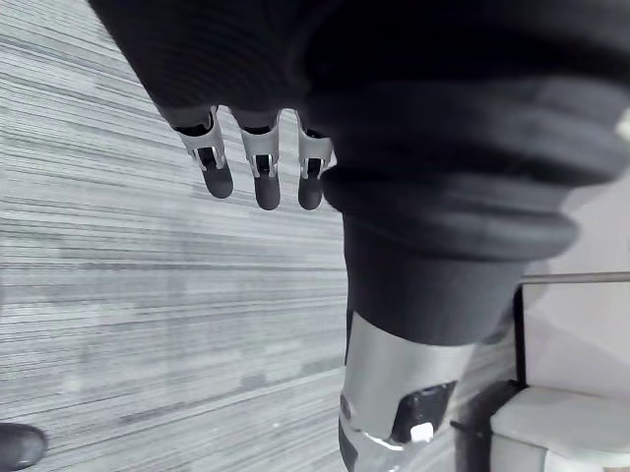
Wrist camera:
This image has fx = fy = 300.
From the lens, the spot at (307,151) is about 5.5 inches away.
Judging by eye, the spot at (272,399) is 26.6 inches from the camera.
The spot at (153,72) appears at a camera distance of 2.8 inches.
distance from the spot at (272,399) to the spot at (113,414) is roughly 11.9 inches
